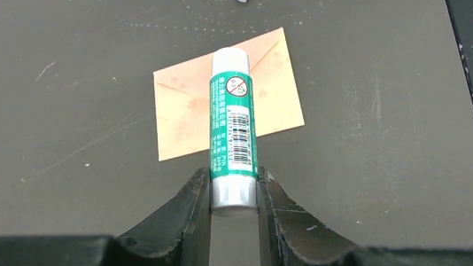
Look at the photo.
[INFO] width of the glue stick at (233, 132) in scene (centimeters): 1.8
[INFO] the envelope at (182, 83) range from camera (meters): 0.396
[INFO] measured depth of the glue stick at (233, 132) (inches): 5.4
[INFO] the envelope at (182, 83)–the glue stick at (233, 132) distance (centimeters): 27.2
